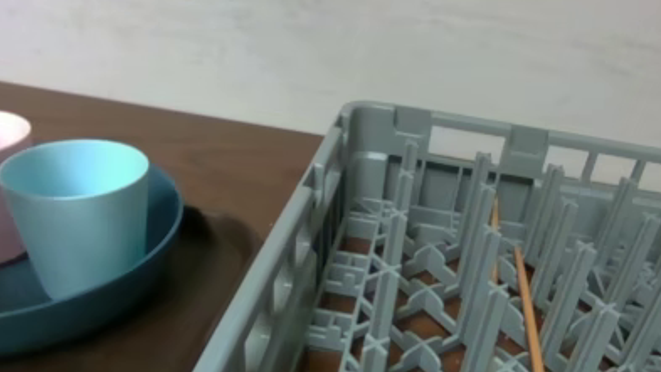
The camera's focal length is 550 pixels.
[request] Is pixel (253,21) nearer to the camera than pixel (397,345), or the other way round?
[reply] pixel (397,345)
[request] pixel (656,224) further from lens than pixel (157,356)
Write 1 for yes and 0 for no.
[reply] 1
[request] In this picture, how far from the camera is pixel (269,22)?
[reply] 58.8 cm
